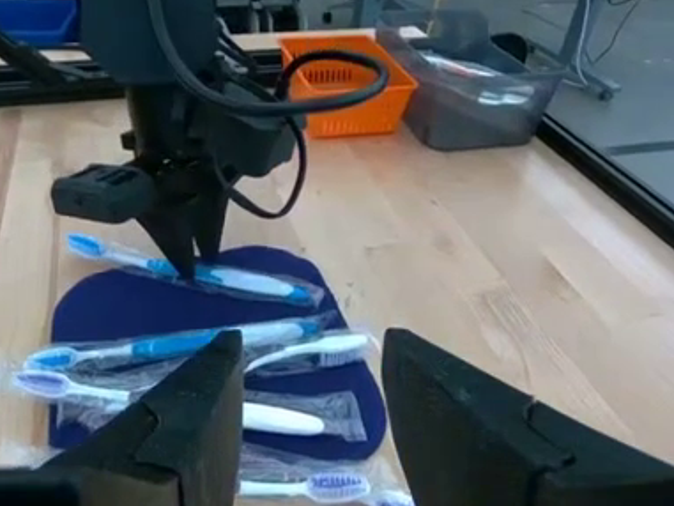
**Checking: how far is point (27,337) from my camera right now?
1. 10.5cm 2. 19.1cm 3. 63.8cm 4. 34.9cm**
4

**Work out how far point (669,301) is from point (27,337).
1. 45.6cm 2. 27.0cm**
1

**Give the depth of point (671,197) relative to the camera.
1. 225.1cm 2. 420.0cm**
1

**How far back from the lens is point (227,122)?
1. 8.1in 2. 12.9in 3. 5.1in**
2

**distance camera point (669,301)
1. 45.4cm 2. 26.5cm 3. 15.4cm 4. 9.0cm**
1

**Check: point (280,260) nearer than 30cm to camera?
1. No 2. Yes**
1

